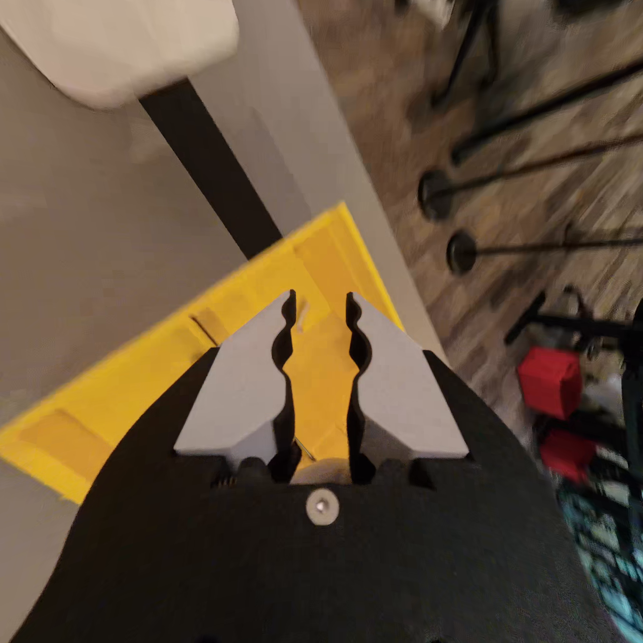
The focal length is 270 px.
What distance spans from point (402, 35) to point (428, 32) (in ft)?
0.55

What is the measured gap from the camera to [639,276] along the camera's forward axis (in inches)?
124.45

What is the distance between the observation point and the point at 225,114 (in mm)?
255

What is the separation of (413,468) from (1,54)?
1.136ft

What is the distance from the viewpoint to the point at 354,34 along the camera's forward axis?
41.57 inches

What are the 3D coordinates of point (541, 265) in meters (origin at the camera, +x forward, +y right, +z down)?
(2.032, 1.656, -0.423)

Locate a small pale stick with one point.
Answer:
(302, 318)

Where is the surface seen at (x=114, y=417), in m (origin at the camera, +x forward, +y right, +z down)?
(0.249, -0.191, 0.088)

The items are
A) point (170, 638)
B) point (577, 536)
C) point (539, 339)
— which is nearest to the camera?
point (170, 638)

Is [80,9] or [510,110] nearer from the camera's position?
[80,9]

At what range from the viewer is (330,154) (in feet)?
1.03

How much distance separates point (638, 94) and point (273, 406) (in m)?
4.17

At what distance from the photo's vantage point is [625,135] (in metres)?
2.39

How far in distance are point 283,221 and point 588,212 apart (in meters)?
3.14

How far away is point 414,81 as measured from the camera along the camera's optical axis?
4.027 feet

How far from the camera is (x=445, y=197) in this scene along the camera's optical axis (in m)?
1.39

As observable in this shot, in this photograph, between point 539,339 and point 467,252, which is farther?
point 539,339

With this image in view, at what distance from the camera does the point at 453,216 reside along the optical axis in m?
1.49
